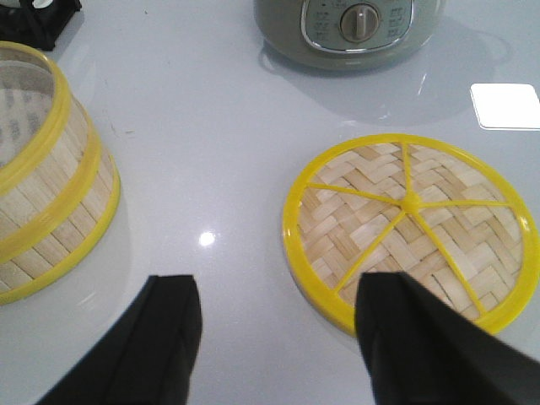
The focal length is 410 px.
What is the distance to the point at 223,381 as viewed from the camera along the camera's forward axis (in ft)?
1.049

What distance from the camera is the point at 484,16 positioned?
1.941ft

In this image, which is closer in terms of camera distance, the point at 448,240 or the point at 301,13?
the point at 448,240

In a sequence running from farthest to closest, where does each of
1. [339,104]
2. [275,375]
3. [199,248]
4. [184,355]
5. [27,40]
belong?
[27,40] > [339,104] > [199,248] > [275,375] > [184,355]

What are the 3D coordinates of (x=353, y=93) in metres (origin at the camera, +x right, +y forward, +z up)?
(0.105, 0.511, 0.122)

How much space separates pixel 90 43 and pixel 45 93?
25.7 centimetres

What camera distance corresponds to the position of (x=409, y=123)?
0.474 meters

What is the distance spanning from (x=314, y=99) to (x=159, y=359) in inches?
18.13

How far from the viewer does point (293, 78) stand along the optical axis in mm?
535

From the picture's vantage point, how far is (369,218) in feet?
1.172

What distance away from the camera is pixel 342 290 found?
33.4cm

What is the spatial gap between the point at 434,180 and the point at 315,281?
147mm

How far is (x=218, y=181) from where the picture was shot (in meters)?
0.440

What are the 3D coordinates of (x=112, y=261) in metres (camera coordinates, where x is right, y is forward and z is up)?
(-0.144, 0.390, -0.064)

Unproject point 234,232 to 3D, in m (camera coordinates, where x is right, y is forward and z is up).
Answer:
(-0.032, 0.400, -0.038)

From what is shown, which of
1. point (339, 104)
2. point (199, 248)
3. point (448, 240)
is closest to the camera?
point (448, 240)

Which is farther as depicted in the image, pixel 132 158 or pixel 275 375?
pixel 132 158

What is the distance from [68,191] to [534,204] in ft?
1.395

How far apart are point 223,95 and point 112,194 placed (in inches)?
7.53

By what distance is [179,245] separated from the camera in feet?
1.295

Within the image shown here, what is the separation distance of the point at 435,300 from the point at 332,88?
45.8 centimetres

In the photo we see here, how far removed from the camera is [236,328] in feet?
1.127

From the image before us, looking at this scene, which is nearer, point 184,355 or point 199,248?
point 184,355
